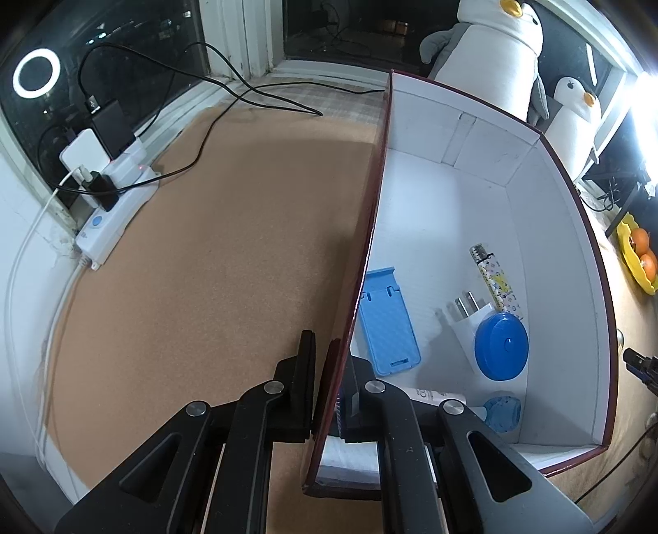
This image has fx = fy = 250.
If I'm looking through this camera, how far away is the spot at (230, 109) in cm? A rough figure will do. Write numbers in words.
thirty-one centimetres
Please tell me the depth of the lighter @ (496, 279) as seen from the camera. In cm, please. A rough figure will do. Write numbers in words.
nineteen centimetres
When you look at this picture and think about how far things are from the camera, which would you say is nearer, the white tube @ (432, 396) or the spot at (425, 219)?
the white tube @ (432, 396)
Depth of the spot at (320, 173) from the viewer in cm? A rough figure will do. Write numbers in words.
twenty-five centimetres
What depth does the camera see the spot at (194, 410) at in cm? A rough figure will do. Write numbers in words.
six centimetres
